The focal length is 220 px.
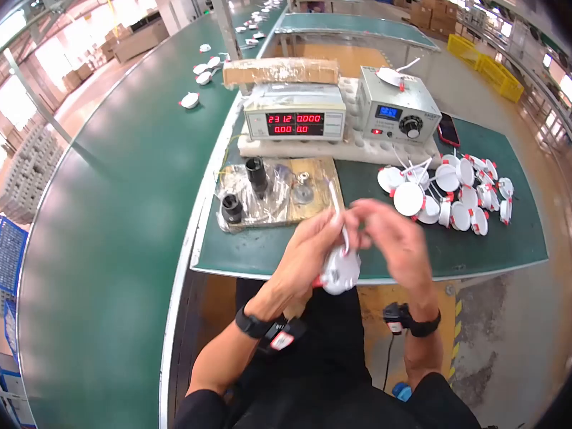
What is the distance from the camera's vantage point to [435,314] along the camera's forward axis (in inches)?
9.76

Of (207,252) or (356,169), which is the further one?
(356,169)

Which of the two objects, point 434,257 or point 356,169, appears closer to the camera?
point 434,257

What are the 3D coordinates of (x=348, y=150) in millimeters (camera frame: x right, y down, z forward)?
(153, -156, 508)

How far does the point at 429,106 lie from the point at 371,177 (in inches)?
9.48

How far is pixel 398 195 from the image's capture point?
0.448 meters

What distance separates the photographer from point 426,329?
0.268 m

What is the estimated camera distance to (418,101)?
1.313ft

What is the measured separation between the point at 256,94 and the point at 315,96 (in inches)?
5.21

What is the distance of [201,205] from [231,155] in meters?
0.160

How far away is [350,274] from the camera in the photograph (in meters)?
0.292

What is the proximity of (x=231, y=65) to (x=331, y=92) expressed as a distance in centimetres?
27.2

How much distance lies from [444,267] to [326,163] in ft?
1.259

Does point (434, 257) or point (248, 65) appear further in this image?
point (248, 65)

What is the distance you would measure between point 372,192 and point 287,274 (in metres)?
0.332

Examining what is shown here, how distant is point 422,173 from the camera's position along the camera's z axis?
447 millimetres

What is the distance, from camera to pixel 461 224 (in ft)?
1.326

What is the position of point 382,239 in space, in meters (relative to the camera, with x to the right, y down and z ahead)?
(0.119, 0.031, 0.250)

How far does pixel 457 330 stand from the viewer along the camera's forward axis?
932 mm

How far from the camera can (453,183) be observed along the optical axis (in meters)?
0.446

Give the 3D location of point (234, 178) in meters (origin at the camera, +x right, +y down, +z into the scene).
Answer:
(-0.120, -0.084, 0.501)
